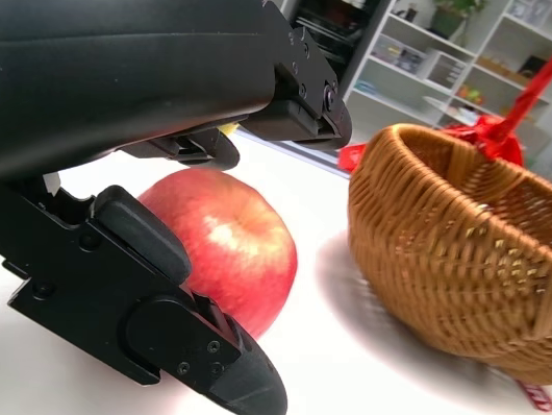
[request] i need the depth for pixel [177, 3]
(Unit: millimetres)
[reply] 70 mm
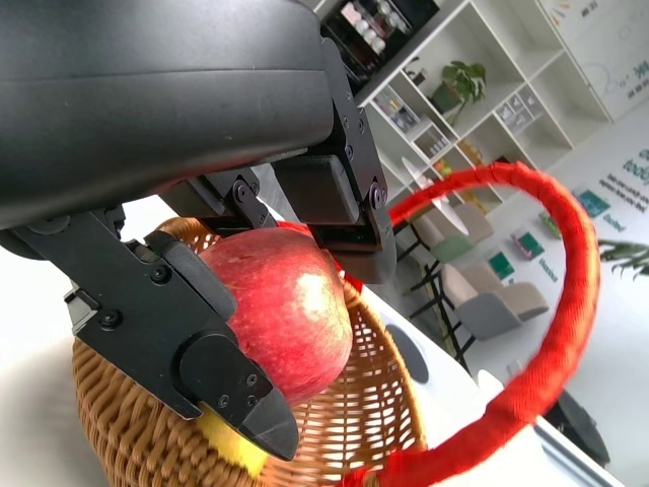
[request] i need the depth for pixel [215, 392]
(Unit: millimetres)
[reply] 92 mm
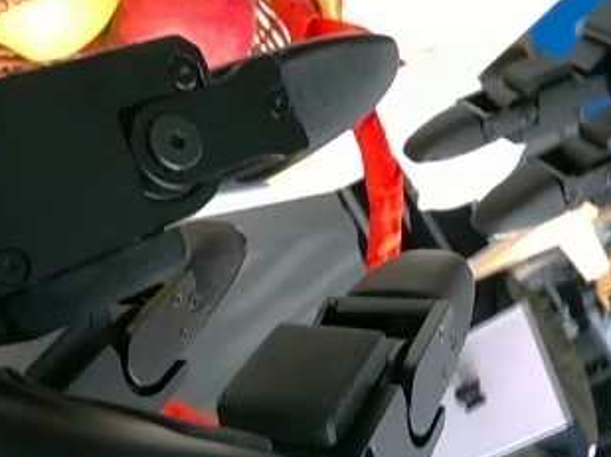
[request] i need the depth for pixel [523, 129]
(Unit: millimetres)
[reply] 346 mm
